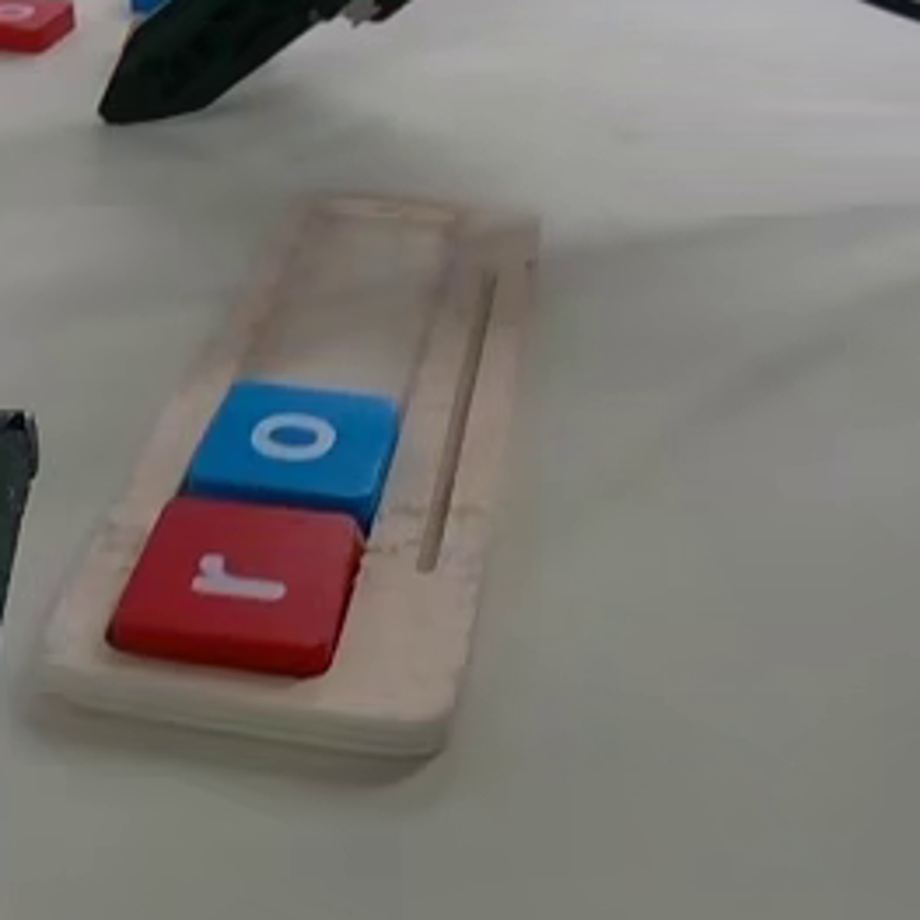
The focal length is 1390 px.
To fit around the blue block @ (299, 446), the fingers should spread 3.5 centimeters.
